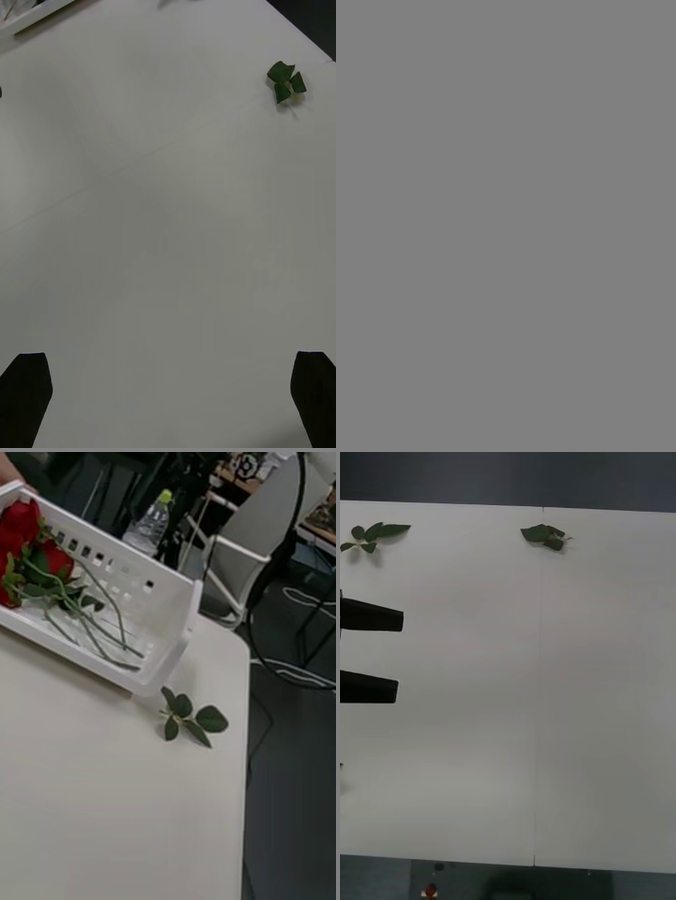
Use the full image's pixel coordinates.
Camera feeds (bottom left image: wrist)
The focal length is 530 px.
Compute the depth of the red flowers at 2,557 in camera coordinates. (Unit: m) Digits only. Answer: 0.784
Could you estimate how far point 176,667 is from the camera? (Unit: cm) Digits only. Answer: 93.8
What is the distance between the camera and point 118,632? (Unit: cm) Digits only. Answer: 91.8
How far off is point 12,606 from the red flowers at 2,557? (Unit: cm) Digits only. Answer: 7.2
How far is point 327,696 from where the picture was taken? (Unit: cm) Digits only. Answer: 313.9
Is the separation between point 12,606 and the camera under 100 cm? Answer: Yes
